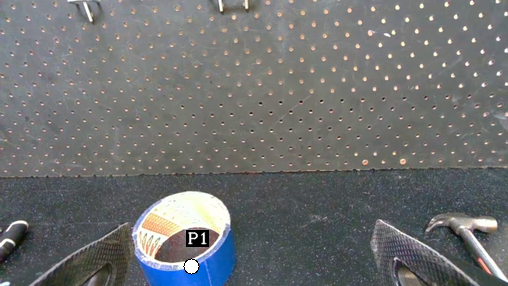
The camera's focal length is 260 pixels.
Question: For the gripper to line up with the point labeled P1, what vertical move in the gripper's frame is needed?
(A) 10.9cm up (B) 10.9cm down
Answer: B

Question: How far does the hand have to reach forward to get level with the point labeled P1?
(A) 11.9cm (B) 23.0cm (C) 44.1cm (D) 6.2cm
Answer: D

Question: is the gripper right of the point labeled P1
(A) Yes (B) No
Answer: A

